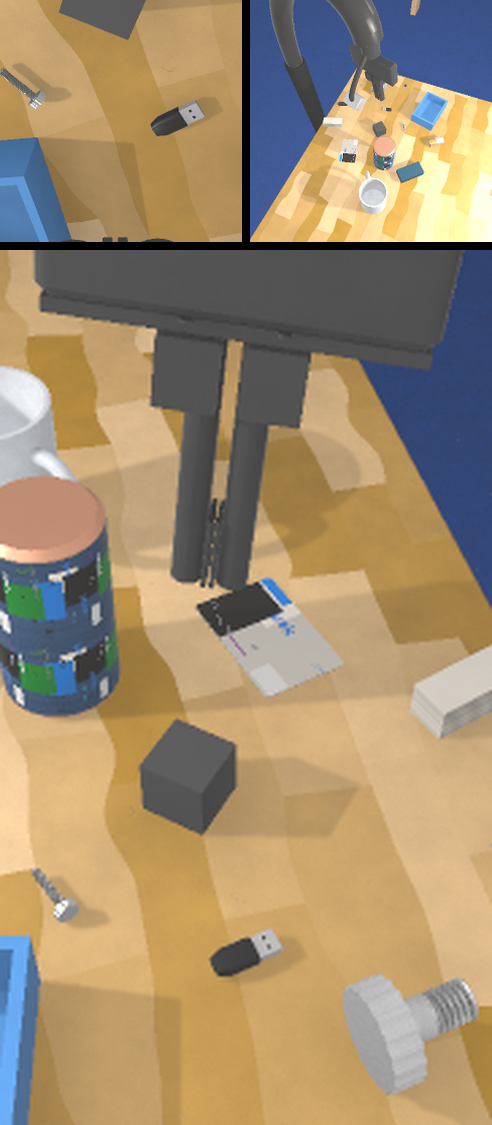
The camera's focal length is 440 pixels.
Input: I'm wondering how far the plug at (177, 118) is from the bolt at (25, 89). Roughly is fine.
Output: 10 cm.
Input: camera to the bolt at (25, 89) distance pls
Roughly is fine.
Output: 27 cm.
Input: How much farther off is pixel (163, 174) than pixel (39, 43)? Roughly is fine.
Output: 5 cm.
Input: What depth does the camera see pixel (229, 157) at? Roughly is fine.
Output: 30 cm.
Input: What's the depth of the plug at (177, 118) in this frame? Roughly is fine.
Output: 27 cm.
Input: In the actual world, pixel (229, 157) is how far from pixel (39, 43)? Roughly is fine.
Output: 15 cm.
